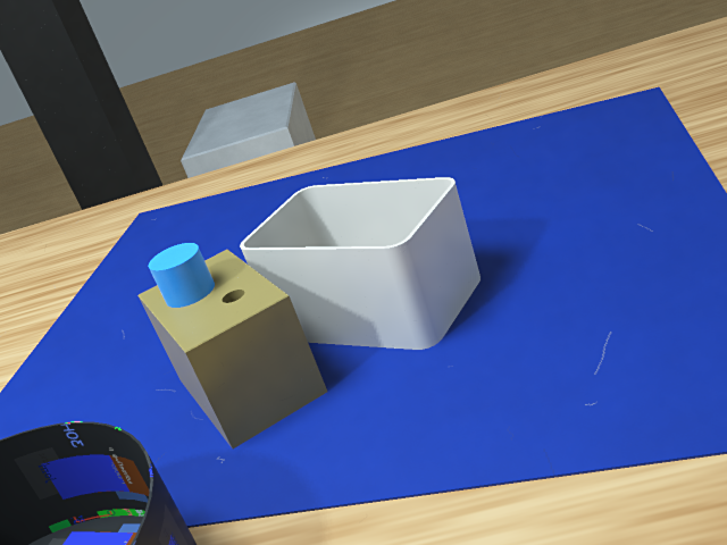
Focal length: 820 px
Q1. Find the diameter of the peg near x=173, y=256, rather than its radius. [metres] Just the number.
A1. 0.03

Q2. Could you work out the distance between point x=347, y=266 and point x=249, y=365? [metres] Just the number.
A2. 0.07

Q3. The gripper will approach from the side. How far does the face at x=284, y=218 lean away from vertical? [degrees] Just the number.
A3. 0

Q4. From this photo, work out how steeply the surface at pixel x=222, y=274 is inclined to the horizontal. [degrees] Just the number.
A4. 0

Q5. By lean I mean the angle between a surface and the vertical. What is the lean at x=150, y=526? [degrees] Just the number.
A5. 0

